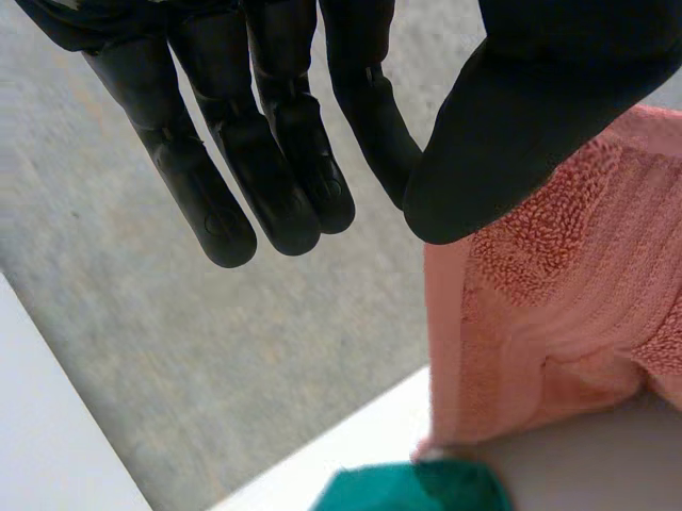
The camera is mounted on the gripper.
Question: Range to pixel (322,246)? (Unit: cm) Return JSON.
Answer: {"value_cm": 64.7}

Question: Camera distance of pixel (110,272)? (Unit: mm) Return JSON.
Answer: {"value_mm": 608}

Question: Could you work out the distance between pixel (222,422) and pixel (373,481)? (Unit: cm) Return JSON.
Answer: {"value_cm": 30.5}

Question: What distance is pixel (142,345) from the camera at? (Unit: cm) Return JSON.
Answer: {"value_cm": 61.0}

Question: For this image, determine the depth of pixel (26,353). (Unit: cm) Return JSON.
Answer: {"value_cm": 52.9}

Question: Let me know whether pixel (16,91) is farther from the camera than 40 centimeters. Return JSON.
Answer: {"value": true}

